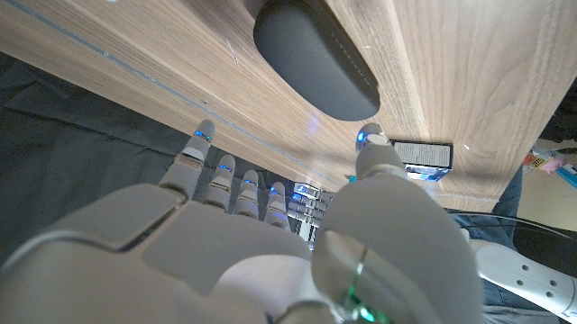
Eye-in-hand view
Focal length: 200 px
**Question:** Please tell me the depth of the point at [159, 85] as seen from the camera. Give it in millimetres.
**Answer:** Roughly 354 millimetres from the viewpoint.

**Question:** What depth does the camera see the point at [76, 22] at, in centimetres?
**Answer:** Looks like 24.4 centimetres.

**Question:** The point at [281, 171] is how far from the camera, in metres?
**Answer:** 0.835 metres or so.

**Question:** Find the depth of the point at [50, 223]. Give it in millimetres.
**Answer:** It's 524 millimetres away.

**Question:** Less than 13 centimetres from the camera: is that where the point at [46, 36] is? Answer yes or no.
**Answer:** No.

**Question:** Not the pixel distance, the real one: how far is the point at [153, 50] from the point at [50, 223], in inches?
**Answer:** ~22.9 inches

